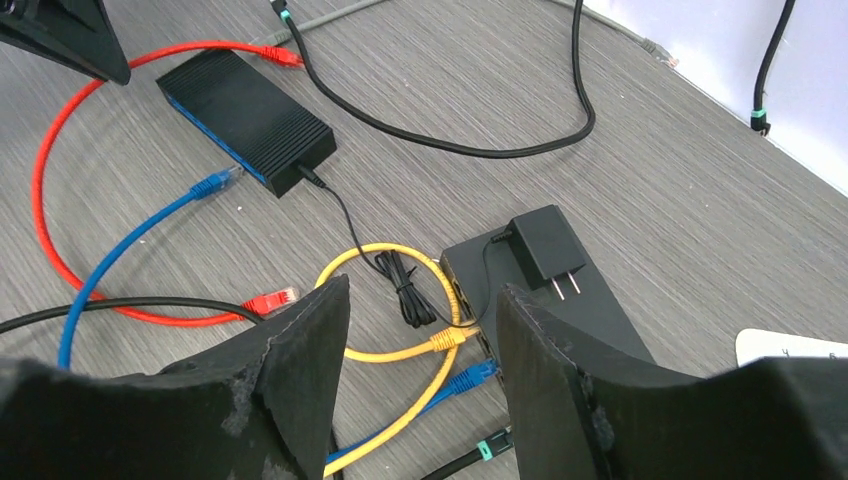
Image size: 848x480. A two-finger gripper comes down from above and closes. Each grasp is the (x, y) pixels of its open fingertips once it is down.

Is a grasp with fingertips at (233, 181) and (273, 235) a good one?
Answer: No

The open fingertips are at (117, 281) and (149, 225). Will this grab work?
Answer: No

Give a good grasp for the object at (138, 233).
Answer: [[121, 222], [179, 252]]

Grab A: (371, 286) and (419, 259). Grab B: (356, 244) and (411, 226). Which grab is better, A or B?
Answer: A

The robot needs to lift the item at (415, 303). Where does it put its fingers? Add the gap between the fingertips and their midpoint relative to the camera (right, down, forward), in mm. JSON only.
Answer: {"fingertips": [[381, 301], [428, 280]], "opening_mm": 38, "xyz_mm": [-16, 36, 319]}

